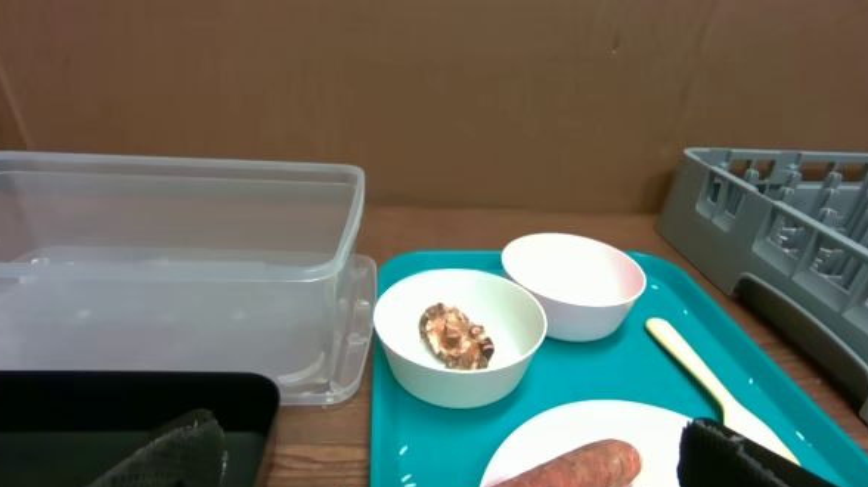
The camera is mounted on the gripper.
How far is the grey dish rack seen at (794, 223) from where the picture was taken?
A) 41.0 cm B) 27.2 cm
A) 41.0 cm
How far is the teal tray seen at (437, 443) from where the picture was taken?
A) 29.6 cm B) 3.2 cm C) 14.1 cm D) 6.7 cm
A) 29.6 cm
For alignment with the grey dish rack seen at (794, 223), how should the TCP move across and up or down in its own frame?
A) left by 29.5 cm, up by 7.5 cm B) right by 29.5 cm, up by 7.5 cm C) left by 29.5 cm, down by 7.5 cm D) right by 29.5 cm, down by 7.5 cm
D) right by 29.5 cm, down by 7.5 cm
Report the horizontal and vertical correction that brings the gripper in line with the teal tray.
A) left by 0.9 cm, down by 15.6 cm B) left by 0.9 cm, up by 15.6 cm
A) left by 0.9 cm, down by 15.6 cm
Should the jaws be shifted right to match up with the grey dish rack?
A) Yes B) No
A) Yes
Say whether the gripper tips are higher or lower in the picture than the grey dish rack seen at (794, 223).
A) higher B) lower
B) lower
